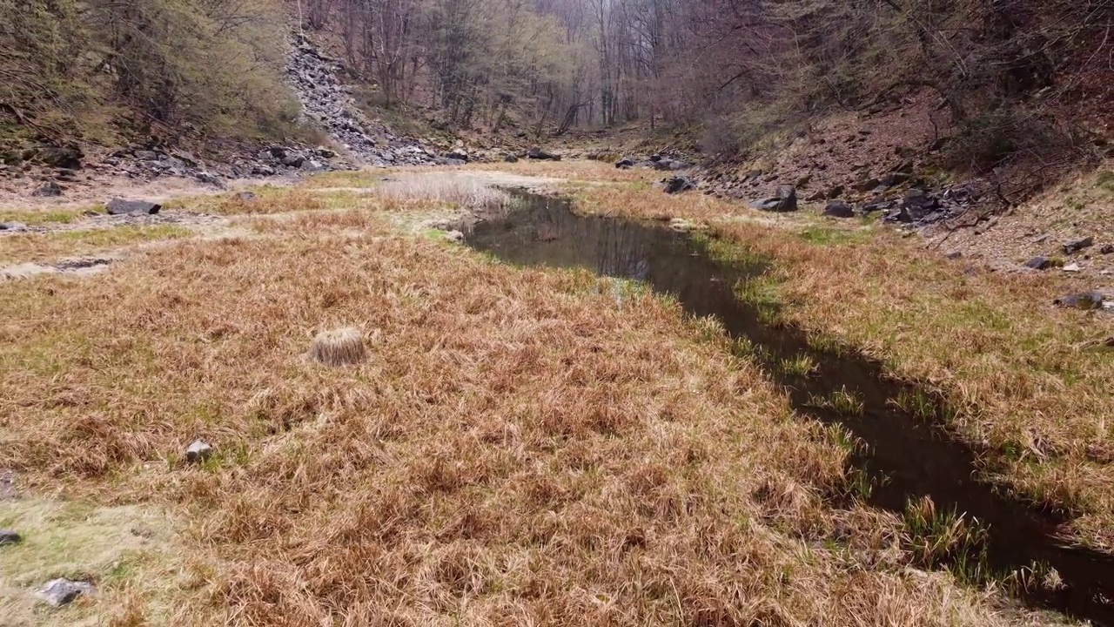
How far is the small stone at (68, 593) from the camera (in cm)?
325.6
